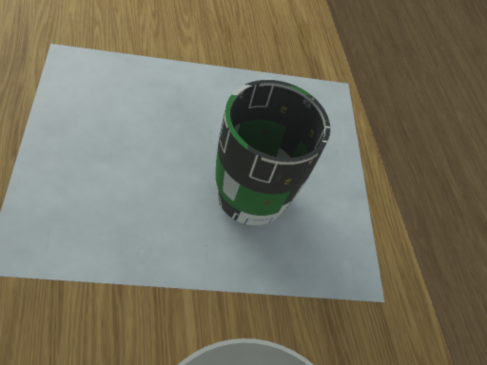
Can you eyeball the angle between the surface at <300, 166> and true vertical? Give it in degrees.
0
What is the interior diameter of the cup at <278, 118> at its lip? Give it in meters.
0.087
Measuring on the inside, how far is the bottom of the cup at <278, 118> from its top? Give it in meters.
0.122
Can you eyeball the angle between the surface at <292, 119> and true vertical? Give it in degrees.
2
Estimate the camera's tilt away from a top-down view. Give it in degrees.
36
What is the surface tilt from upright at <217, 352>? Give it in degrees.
7
